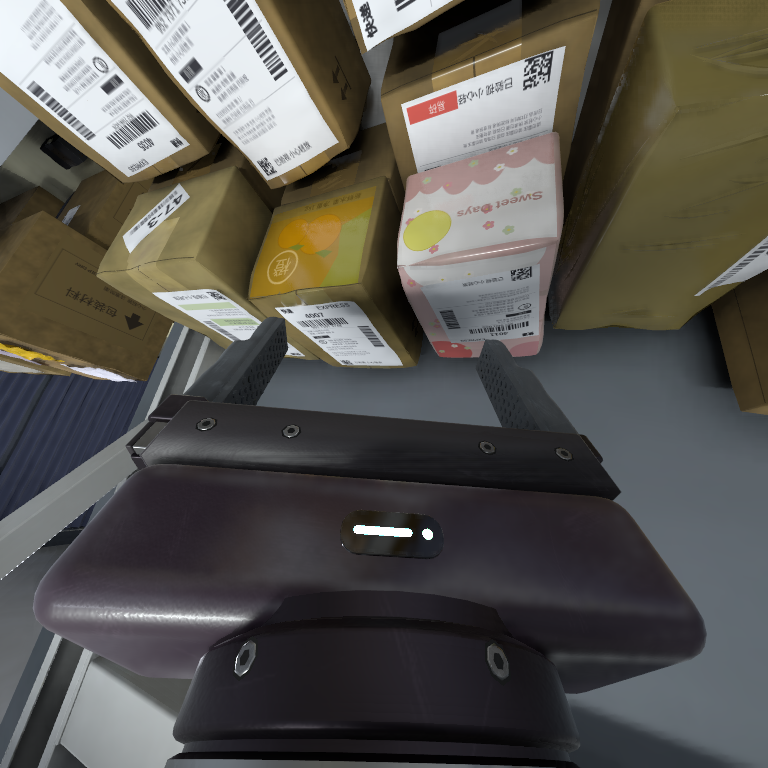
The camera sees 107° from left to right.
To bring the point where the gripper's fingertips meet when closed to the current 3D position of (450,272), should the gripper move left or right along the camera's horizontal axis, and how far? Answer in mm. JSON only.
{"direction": "right", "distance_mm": 43}

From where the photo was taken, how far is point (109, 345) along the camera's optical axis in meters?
1.258

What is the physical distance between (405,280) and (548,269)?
0.092m

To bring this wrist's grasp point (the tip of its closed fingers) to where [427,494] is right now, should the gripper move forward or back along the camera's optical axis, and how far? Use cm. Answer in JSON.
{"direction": "back", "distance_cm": 10.2}

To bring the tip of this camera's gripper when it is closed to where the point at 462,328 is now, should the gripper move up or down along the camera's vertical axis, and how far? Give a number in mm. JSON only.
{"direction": "up", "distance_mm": 26}

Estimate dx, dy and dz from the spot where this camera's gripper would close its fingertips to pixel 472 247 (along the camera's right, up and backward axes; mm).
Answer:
(53, 60, -10)

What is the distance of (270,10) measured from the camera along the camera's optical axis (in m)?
0.146

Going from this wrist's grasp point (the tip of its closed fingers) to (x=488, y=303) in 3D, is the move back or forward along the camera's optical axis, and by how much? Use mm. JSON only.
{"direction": "forward", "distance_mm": 48}

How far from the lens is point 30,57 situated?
0.611 ft

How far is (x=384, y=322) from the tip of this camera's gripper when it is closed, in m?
0.077

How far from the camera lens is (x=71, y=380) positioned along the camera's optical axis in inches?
139.75

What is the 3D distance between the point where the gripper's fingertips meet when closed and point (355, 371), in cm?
21.1

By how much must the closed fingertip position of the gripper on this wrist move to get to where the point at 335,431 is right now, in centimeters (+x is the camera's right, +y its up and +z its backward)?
(-1.3, -3.5, 9.0)

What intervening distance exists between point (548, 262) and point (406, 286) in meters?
0.092

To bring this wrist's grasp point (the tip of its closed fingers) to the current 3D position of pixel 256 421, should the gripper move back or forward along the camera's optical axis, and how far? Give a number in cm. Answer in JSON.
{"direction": "back", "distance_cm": 9.0}

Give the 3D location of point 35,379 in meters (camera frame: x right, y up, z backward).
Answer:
(-4.052, 0.052, -3.289)

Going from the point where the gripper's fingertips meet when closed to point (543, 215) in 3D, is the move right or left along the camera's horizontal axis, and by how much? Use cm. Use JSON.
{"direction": "right", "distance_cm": 9.0}

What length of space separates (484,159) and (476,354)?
0.162 metres

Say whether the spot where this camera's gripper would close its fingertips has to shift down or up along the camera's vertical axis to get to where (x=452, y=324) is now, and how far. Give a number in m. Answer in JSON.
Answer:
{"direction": "up", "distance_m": 0.029}

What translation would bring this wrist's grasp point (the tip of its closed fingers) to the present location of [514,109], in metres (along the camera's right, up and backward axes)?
(0.080, 0.146, -0.012)
